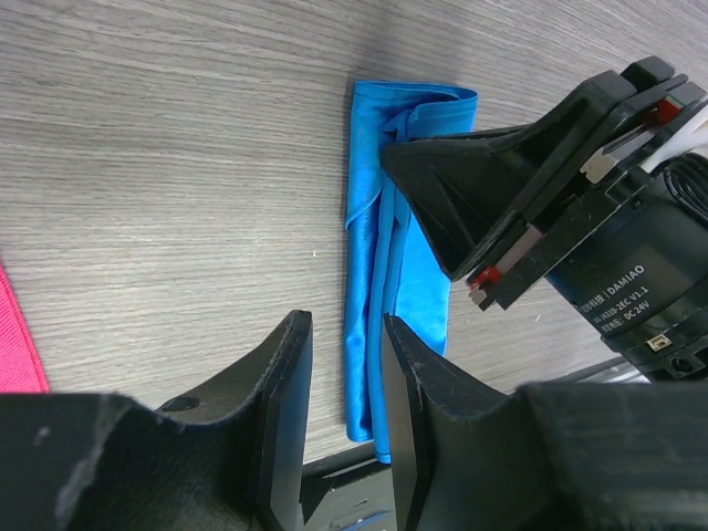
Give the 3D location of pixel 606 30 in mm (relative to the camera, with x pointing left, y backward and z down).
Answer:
(-188, -321, -177)

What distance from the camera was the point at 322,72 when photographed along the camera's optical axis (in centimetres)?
21.6

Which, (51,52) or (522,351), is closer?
(51,52)

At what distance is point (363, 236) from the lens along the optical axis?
0.854 ft

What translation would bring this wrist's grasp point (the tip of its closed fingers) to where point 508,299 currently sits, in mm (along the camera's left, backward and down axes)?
(-65, -26, -6)

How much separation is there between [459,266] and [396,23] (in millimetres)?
134

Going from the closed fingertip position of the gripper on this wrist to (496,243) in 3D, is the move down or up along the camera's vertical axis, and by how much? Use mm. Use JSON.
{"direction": "up", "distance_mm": 28}

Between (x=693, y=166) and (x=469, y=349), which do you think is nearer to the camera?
(x=693, y=166)

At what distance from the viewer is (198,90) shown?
18.9cm

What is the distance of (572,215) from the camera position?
0.458ft

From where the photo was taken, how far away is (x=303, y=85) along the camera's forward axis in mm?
214

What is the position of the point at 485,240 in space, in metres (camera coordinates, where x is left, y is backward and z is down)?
(-0.053, -0.176, -0.011)

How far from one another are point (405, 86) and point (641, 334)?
164mm

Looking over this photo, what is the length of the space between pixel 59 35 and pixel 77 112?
26 millimetres

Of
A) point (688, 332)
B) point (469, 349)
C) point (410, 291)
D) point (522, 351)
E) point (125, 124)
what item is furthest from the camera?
point (522, 351)

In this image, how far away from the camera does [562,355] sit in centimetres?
51.0

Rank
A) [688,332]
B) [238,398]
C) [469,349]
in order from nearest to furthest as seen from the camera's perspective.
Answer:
[238,398] < [688,332] < [469,349]

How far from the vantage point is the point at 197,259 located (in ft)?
0.72

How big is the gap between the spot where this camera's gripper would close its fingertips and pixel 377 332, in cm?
14.2

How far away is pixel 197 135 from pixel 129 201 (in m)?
0.04

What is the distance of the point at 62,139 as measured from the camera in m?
0.17

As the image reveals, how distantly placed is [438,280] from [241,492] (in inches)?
9.84

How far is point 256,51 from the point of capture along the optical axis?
0.20 metres

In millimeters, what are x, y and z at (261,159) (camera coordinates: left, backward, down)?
(47, -217, -54)

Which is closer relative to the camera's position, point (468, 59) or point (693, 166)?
point (693, 166)

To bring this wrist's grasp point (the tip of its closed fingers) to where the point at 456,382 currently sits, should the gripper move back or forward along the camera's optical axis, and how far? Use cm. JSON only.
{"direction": "back", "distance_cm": 6.6}

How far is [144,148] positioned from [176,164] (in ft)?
0.05
